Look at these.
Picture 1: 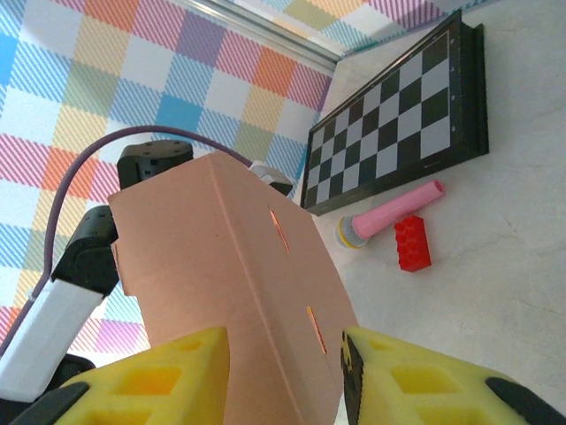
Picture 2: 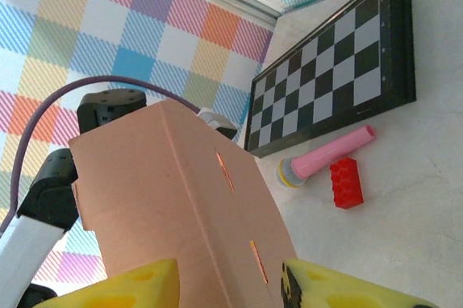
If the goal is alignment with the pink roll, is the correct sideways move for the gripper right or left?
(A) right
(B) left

A

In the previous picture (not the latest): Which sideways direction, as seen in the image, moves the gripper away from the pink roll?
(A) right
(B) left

B

